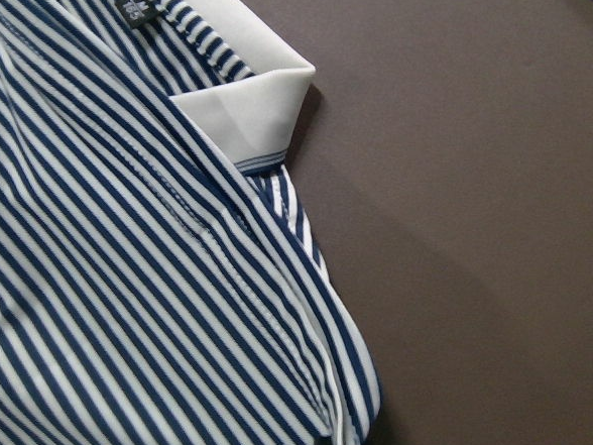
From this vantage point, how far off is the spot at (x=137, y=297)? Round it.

20 centimeters.

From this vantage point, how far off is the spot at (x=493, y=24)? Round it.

20 centimeters.

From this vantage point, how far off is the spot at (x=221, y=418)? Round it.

19 centimeters.

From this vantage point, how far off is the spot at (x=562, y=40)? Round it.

19 centimeters.

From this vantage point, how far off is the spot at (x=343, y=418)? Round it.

17 centimeters.

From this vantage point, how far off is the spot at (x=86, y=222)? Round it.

20 centimeters.

